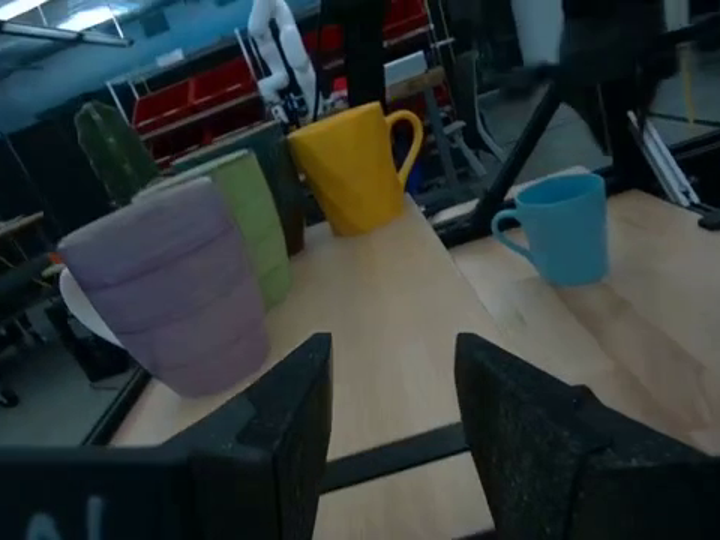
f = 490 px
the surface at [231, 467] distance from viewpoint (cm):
4.3
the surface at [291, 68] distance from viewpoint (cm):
263.6
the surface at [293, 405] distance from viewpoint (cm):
7.0
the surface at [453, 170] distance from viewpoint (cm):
312.4
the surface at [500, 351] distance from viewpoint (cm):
9.4
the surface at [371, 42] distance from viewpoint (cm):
57.0
